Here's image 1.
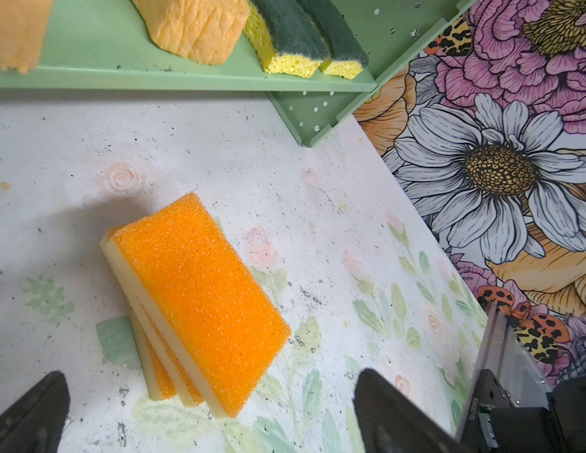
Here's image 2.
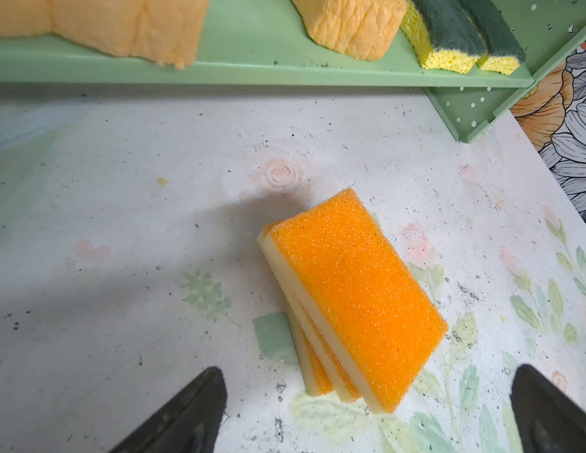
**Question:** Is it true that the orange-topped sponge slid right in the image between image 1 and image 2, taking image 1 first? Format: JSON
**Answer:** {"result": "yes"}

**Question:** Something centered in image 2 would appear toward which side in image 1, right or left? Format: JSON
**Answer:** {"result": "left"}

